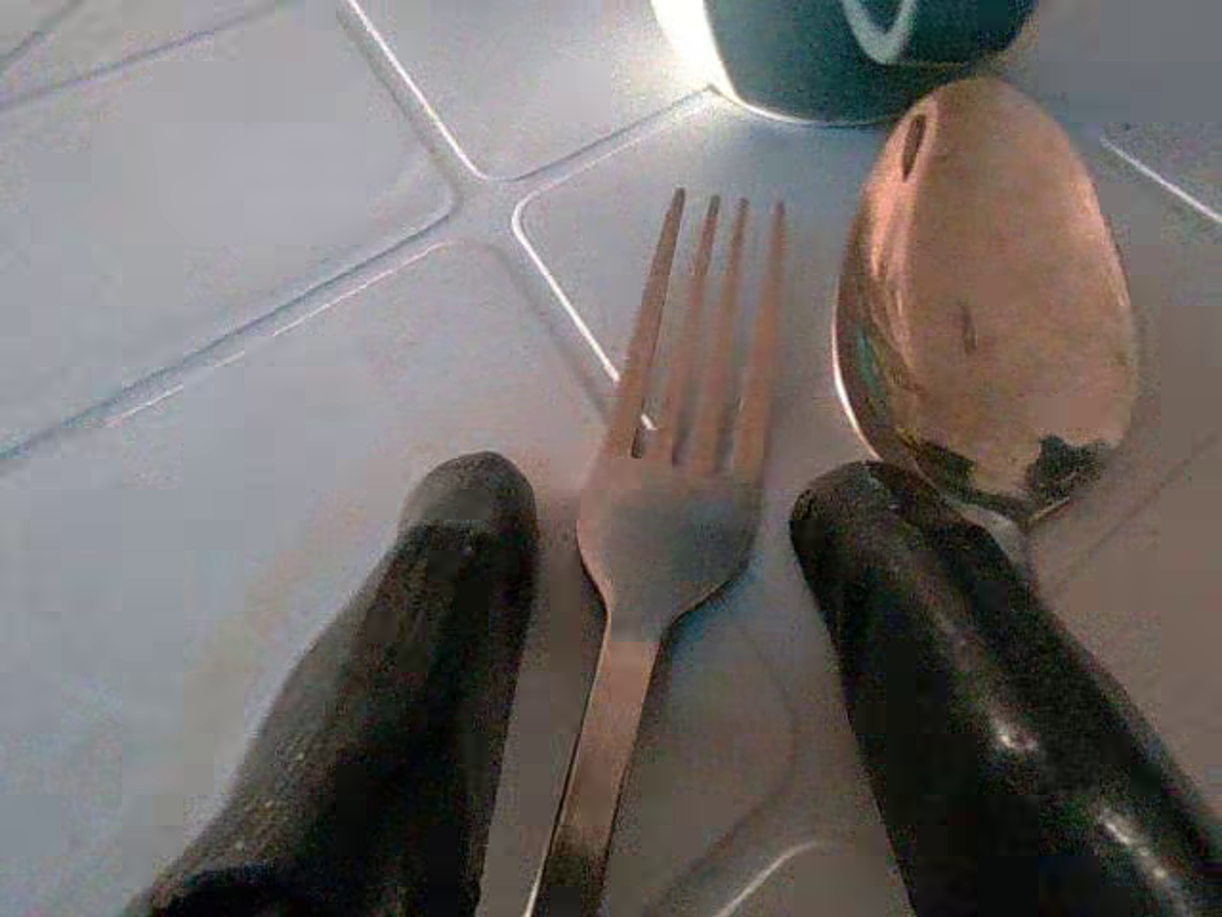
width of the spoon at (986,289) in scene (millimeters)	45
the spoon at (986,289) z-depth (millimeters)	104
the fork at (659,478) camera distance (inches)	4.0
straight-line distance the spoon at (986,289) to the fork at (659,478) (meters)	0.051
